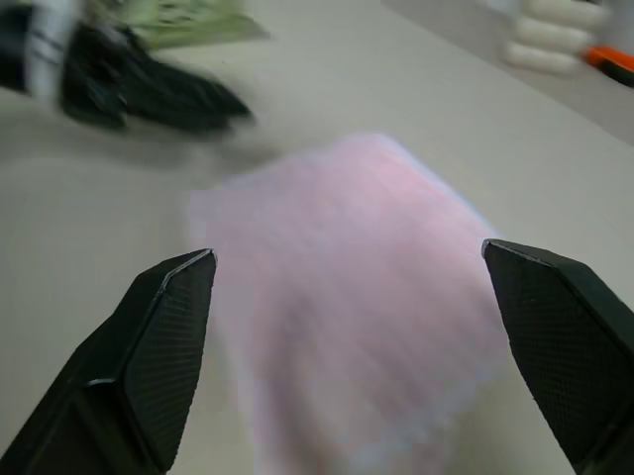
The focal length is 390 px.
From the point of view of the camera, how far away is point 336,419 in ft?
0.502

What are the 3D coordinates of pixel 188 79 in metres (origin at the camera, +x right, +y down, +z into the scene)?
(-0.075, -0.097, 0.236)

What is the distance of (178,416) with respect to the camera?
0.242 ft

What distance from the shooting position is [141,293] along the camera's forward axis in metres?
0.070

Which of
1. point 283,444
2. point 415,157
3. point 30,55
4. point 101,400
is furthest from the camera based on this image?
point 415,157

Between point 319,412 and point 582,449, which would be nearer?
point 582,449

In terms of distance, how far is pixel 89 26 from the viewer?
21.7 centimetres

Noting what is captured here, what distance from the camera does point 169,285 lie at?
0.073 m

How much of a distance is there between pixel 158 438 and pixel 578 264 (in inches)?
3.25

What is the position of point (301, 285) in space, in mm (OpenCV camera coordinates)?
(-5, 24, 198)

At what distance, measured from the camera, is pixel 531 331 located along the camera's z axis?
81mm

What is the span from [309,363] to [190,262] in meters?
0.100

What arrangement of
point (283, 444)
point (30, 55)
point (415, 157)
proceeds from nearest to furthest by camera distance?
point (283, 444)
point (30, 55)
point (415, 157)

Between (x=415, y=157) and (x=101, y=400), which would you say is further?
(x=415, y=157)

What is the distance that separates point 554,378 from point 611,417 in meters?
0.013

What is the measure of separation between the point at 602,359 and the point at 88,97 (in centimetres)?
25.7

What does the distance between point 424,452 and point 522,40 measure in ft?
1.583

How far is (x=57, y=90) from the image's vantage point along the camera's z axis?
21.6 cm

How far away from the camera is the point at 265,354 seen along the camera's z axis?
170 mm

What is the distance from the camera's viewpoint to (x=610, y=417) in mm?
60

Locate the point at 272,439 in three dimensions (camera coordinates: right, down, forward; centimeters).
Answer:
(-1.5, 7.6, 14.6)
